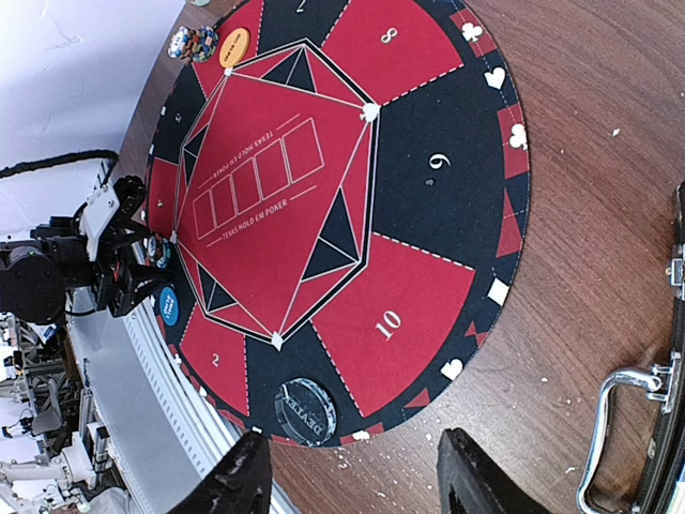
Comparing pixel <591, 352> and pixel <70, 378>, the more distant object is pixel <70, 378>.
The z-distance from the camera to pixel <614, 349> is 16.4 cm.
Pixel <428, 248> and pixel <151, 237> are 35.1 cm apart.
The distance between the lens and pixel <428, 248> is 22.9 cm.
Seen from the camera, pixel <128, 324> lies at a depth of 50.4 cm.
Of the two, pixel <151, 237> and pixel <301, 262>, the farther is pixel <151, 237>.
